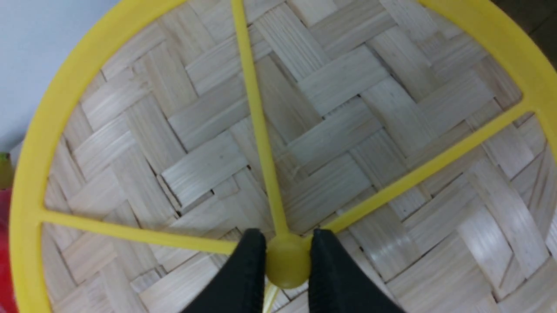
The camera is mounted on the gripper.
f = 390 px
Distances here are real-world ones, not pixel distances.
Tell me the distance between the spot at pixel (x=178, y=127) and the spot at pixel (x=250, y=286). 8.1 cm
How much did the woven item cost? Can't tell from the photo.
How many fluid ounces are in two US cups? Two US cups hold 16 US fluid ounces.
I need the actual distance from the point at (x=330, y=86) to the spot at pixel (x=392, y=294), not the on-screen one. 7.0 cm
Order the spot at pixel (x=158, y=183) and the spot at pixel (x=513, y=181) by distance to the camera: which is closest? The spot at pixel (x=513, y=181)
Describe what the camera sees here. A close view shows a flat woven surface in pale tan strips, with a yellow ring and yellow spokes in front of it. Dark gripper fingers reach in from the bottom and meet at a rounded yellow knob. A bit of red shows at the left edge.
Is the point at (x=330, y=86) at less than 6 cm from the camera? No
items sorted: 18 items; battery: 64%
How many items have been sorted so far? 18 items have been sorted so far.
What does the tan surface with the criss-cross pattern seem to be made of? Woven bamboo or similar plant strips.
